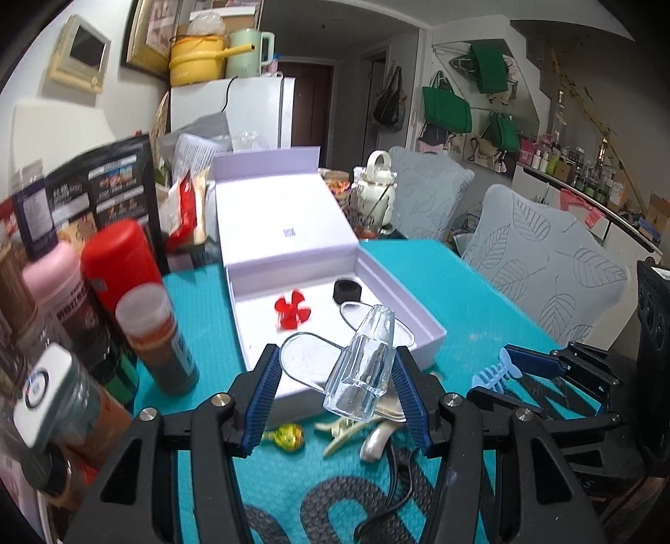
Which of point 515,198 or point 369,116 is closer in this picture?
point 515,198

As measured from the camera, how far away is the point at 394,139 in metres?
1.976

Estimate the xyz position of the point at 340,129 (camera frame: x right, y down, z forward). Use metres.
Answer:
(0.095, -2.178, 3.179)

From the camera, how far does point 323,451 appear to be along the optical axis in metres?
0.210

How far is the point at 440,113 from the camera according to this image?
4.774ft

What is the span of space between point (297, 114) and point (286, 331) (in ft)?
12.579

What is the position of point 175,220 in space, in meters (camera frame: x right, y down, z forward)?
(-0.272, -0.108, 0.373)

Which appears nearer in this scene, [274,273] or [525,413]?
[525,413]

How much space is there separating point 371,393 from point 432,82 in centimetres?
222.5

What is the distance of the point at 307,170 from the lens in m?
0.512

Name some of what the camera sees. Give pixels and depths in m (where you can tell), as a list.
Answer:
- black cable (398, 481)
- silver clip (377, 440): 0.193 m
- blue clip (498, 370): 0.151 m
- open lilac box (419, 318): 0.316 m
- clear plastic hair clip (362, 364)

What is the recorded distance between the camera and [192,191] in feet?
1.249

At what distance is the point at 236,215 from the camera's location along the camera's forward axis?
1.320ft

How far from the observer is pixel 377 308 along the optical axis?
0.427 feet

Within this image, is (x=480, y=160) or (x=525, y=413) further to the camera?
(x=480, y=160)

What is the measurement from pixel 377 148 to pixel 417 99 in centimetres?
84.1

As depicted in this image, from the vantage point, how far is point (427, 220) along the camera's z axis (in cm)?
80.4

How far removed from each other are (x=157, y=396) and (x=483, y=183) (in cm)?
248.7
